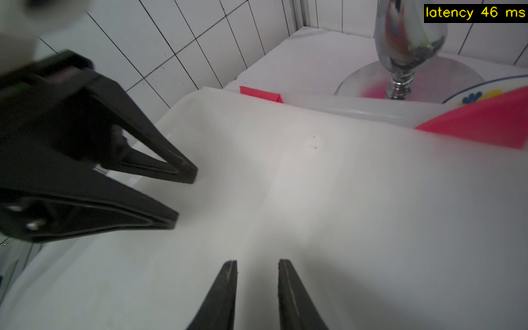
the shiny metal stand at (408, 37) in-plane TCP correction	right 133 mm, up 109 mm
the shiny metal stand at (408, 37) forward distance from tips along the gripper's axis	134 mm
